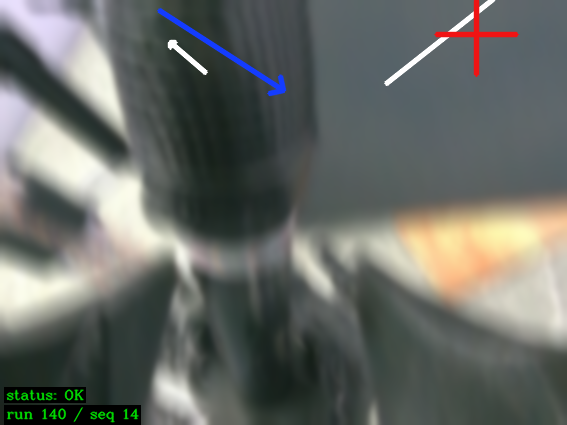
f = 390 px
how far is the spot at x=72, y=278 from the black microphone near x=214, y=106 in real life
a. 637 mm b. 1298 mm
a
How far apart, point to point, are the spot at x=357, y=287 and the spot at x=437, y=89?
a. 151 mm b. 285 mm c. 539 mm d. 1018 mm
b
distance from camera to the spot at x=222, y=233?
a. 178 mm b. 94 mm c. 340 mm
b
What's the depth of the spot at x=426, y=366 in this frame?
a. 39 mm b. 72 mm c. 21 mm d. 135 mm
b
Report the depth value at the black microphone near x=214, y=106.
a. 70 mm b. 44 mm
a
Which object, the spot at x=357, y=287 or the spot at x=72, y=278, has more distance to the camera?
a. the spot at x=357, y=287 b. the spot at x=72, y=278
b
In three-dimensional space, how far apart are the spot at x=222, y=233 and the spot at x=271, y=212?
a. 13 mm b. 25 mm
a
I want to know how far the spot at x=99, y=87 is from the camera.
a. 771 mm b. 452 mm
a
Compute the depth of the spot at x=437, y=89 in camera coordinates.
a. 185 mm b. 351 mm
b
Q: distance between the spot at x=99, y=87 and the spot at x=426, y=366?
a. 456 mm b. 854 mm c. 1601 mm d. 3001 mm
b
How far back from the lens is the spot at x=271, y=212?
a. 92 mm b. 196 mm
a
